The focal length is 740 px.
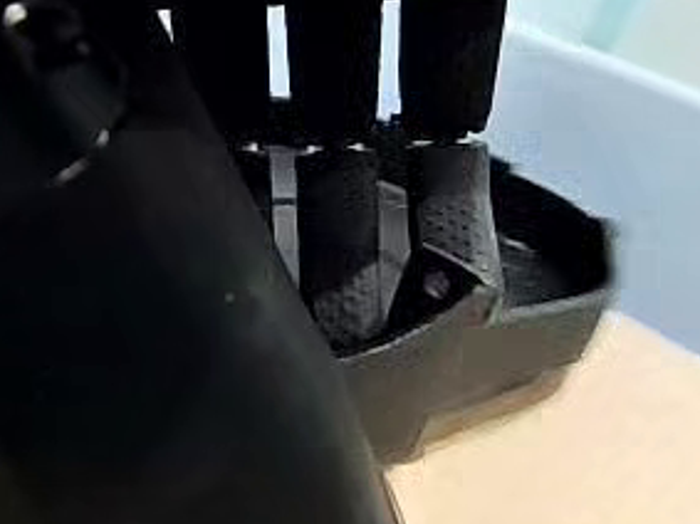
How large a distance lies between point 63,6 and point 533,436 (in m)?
0.171

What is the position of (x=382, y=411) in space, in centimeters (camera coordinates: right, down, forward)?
(0.5, 2.4, 12.4)

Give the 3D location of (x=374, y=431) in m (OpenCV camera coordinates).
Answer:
(0.003, 0.028, 0.126)

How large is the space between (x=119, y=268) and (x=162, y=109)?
1.4cm

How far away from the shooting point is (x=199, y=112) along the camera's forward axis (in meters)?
0.065

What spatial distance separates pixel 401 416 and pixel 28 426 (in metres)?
0.076

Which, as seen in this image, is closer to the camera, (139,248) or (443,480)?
(139,248)

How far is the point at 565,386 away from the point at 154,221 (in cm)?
18.3

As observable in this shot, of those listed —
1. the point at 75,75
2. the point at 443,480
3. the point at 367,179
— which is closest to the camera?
the point at 75,75

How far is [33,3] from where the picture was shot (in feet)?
0.182

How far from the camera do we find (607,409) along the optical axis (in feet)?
0.722

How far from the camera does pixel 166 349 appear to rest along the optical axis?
6.2 centimetres

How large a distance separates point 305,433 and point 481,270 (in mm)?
56

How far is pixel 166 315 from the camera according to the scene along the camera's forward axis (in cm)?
6.2

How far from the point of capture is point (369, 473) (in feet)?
0.272

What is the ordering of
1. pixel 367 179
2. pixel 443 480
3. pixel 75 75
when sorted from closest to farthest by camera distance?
pixel 75 75, pixel 367 179, pixel 443 480

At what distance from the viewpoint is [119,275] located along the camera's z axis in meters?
0.059

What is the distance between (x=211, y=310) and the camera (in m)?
0.064

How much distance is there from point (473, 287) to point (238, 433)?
0.200 feet

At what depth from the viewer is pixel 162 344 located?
0.204ft

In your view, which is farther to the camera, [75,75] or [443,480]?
[443,480]

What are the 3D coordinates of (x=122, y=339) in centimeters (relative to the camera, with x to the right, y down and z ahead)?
(-1.9, 0.6, 6.1)
